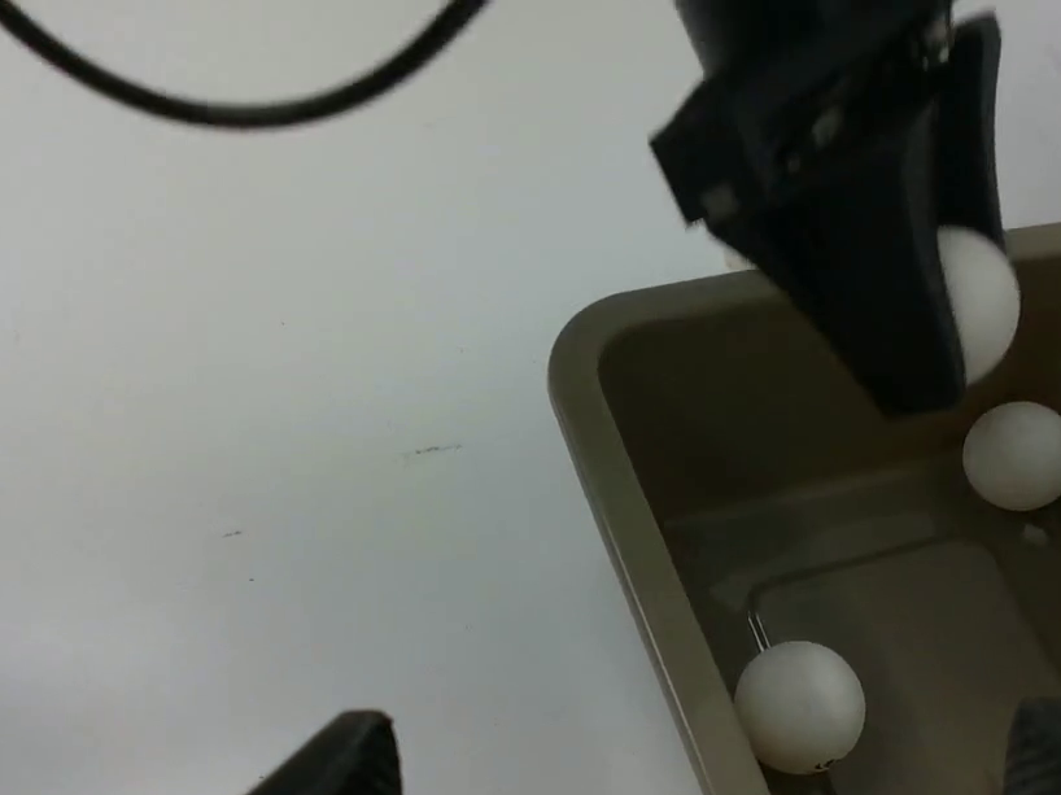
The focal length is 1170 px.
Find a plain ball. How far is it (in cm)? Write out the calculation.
Position in the image: (802, 708)
Edges: (776, 645), (827, 767)
Size in the image = √((827 - 776)² + (767 - 645)²) = 132 px
Physical size ≈ 3.9 cm
Distance = focal length × physical size / size in the image = 1170 × 3.9 / 132 = 34.6 cm
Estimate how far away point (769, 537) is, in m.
0.426
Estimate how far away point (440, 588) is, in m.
0.384
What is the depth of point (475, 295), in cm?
45.9
